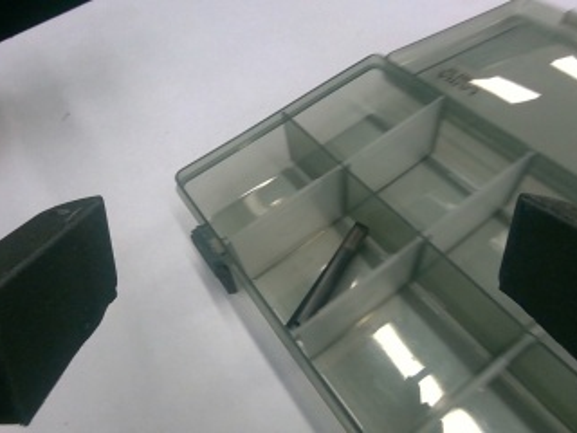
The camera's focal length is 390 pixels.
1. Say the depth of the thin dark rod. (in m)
~0.189 m
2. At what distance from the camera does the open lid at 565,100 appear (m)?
~0.231 m
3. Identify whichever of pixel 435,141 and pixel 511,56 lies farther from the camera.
pixel 511,56
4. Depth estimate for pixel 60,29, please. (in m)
~0.360 m
